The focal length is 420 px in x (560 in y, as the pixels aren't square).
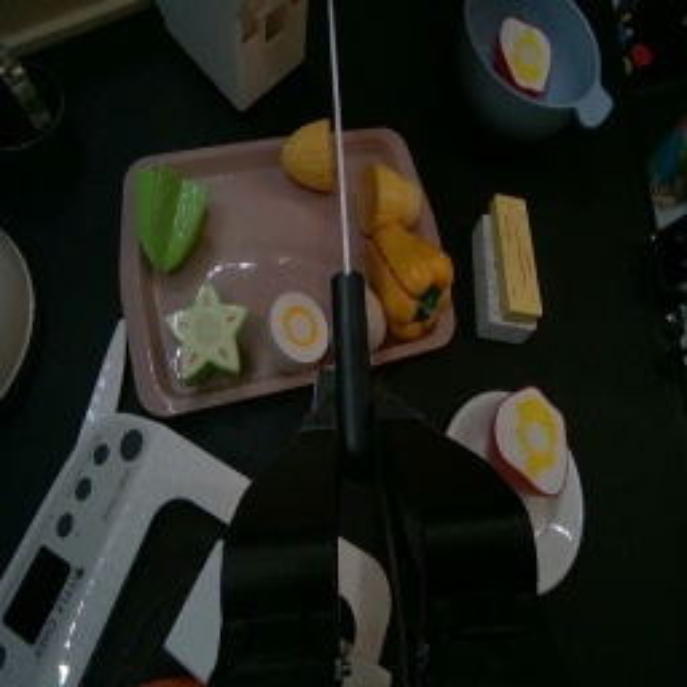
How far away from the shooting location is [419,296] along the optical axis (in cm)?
27.4

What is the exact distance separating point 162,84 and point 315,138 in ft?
0.461

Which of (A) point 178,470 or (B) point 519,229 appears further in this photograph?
(B) point 519,229

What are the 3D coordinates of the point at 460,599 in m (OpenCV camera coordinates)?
(0.021, 0.033, 0.072)

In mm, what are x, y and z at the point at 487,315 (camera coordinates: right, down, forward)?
(110, -17, 304)

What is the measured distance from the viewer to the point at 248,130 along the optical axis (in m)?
0.339

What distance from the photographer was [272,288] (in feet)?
0.978

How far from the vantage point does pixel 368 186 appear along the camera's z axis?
12.16 inches

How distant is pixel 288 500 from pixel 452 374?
0.238 metres

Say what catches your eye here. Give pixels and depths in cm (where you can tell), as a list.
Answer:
- tan boxy wooden-looking holder (248, 28): 29.2 cm
- small white round plate (479, 425): 28.7 cm
- yellow butter-like block (511, 264): 30.1 cm
- cleaver (342, 178)

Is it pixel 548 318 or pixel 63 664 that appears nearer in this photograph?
pixel 63 664

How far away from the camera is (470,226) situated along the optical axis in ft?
1.134

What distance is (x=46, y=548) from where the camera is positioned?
0.670ft

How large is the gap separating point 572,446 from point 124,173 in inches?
14.30

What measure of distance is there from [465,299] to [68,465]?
27.4cm

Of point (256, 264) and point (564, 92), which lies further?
point (564, 92)

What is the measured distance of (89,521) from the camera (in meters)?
0.207

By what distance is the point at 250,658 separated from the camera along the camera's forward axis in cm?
6.9
